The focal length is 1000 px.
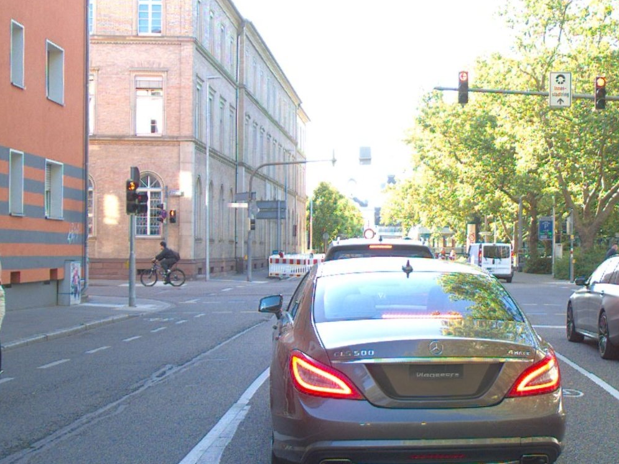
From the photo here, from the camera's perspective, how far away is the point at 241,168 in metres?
57.3

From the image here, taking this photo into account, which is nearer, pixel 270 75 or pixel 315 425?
pixel 315 425

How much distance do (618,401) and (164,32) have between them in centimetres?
3766

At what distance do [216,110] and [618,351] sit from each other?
3858cm

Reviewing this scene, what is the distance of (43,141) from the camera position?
24.7 metres

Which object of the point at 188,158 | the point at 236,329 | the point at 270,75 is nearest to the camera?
the point at 236,329

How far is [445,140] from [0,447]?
63889mm

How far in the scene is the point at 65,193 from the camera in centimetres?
2630

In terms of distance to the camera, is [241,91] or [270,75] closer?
[241,91]

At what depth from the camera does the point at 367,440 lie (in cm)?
551

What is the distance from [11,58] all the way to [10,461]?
16.4 metres

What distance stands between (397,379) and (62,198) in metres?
21.9

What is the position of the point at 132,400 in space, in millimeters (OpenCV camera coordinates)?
(-1833, 1668, 10684)

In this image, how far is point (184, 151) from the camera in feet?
147

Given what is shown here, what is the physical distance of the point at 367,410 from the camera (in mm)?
5559

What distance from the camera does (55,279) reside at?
84.9ft

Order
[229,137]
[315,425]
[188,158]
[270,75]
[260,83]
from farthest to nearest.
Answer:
[270,75] → [260,83] → [229,137] → [188,158] → [315,425]

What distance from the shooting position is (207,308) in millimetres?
26955

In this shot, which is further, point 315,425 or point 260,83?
point 260,83

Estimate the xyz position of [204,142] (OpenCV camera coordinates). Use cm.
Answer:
(-486, -395, 4760)

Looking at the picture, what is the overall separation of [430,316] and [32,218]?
63.3 feet

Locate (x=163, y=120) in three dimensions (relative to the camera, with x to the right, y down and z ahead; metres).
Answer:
(-6.35, -4.67, 45.22)

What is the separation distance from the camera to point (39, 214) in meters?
24.5
